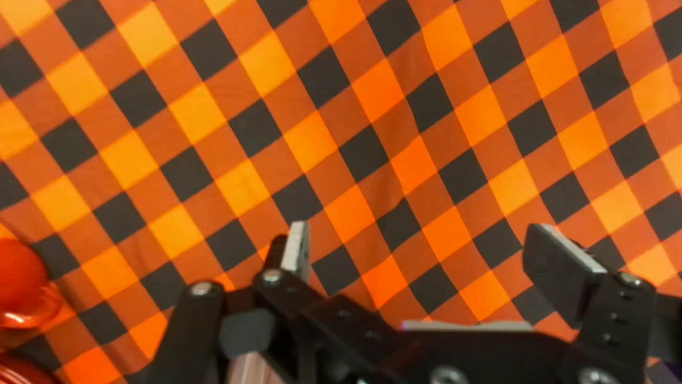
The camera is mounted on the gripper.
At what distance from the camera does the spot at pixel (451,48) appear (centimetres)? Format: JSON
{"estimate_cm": 36.5}

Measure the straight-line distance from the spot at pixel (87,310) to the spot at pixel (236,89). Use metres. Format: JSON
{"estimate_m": 0.271}

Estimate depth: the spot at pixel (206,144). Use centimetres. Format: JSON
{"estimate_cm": 37.3}

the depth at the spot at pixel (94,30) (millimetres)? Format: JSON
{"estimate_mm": 351}

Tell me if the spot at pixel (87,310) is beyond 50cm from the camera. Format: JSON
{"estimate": false}

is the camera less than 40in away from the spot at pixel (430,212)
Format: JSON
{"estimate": true}

